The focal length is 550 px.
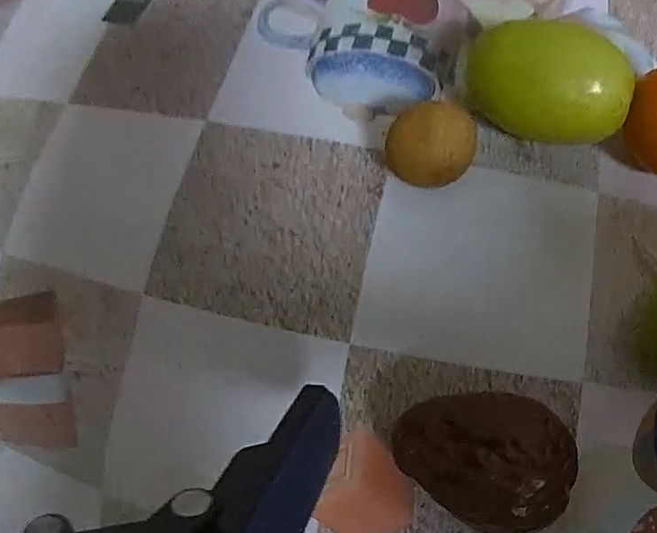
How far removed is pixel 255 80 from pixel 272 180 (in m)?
0.040

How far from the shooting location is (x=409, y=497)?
134mm

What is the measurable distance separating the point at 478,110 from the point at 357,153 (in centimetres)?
3.9

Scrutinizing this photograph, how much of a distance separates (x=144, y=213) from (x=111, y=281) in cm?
2.4

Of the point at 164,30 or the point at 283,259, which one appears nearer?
the point at 283,259

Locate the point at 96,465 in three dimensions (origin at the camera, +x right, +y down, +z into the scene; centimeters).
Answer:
(-7.4, 5.8, 14.8)

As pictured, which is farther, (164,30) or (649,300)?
(164,30)

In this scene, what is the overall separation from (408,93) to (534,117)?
0.157ft

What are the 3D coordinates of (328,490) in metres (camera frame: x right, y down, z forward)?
(-0.003, 0.059, 0.138)

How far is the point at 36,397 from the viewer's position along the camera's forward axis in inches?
6.17

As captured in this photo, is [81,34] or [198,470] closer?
[198,470]

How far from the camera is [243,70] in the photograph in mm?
183

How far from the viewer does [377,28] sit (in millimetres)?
181

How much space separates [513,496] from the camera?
0.350ft

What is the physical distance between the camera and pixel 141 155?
0.178 m

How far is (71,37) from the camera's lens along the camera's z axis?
20.2cm

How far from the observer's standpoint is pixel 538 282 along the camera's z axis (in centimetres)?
14.7

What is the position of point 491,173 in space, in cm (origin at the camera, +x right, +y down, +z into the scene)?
(4.9, -2.8, 16.0)

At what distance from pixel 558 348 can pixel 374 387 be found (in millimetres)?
52

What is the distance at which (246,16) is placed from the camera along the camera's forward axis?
19.0 cm

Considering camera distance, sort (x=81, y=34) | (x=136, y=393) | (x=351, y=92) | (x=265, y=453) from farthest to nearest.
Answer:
1. (x=81, y=34)
2. (x=351, y=92)
3. (x=136, y=393)
4. (x=265, y=453)

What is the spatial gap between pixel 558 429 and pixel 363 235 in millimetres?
77

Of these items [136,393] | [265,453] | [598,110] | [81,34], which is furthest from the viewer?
[81,34]
